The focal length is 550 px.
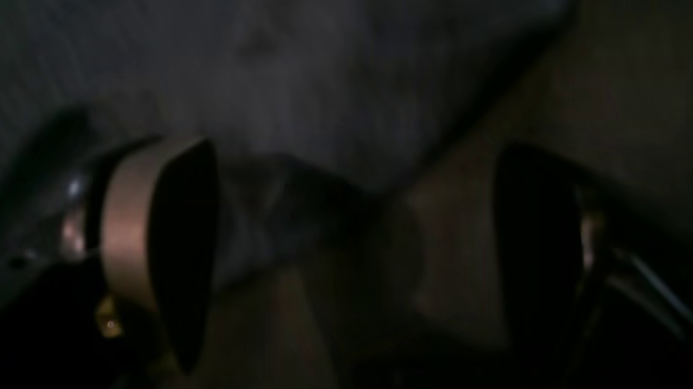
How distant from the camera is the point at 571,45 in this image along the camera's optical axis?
0.397 ft

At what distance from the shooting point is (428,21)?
131mm

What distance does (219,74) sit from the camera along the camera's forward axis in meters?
0.156

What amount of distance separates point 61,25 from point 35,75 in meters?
0.021

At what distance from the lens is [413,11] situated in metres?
0.132

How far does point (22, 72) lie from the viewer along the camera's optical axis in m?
0.195

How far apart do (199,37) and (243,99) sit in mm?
24

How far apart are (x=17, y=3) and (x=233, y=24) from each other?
0.308 ft

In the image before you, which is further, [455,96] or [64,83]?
[64,83]

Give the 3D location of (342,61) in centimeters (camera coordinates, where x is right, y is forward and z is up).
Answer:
(-0.1, 13.9, 3.3)

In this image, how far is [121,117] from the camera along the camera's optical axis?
174 millimetres

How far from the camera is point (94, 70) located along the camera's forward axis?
17.8cm

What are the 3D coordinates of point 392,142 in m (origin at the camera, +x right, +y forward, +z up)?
(0.011, 0.136, 0.013)

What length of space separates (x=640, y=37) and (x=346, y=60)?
0.066 metres

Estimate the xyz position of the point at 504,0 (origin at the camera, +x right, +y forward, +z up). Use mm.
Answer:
(35, 125, 43)

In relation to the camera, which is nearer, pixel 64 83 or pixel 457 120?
pixel 457 120

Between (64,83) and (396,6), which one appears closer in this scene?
(396,6)

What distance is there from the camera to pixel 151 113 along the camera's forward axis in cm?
16.8

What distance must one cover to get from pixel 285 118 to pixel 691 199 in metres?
0.094

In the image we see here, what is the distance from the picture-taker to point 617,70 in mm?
117

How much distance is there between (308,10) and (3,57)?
127 millimetres
